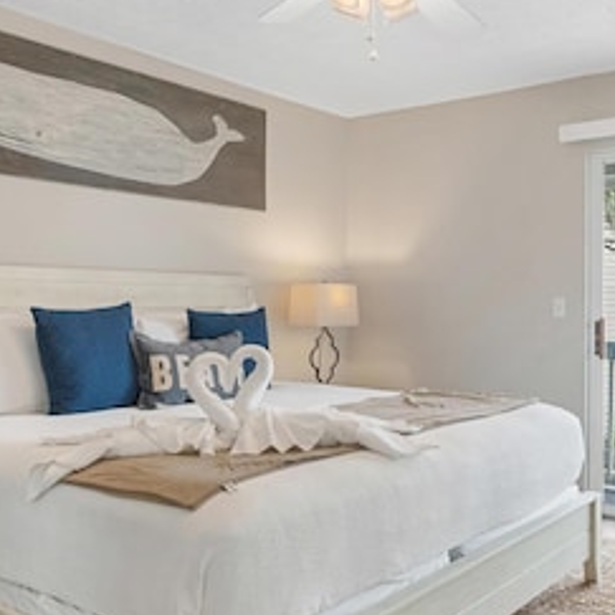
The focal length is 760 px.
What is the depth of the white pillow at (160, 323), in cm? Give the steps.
Endpoints: (133, 322), (188, 327)
True size ~ 25.3 cm
Apparent size = sqrt((188 - 133)**2 + (327 - 322)**2) = 55 px
Depth = focal length * true size / apparent size = 760 * 25.3 / 55 = 349.6 cm
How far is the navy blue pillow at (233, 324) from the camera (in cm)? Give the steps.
Endpoints: (188, 330), (268, 328)
True size ~ 38.5 cm
Apparent size = sqrt((268 - 188)**2 + (330 - 328)**2) = 80 px
Depth = focal length * true size / apparent size = 760 * 38.5 / 80 = 365.8 cm
